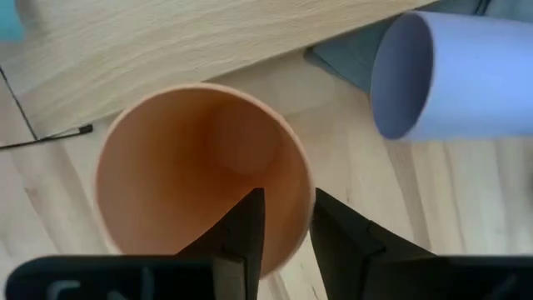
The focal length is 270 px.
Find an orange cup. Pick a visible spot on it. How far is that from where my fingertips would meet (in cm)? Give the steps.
Where the fingertips would meet: pixel (290, 199), depth: about 10.9 cm
Orange cup: pixel (161, 211), depth: about 12.2 cm
Ahead = object depth - fingertip depth = 12.2 - 10.9 = 1.3 cm
Right of the fingertips: about -5.7 cm
Down from the fingertips: about 0.8 cm
Distance = sqrt(ahead^2 + right^2 + down^2) = sqrt(1.3^2 + (-5.7)^2 + 0.8^2) = 5.9 cm
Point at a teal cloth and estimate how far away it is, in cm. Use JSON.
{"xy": [345, 54], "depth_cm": 19.7}
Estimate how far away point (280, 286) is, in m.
0.248
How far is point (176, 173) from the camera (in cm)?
14.5
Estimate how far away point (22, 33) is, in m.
0.157
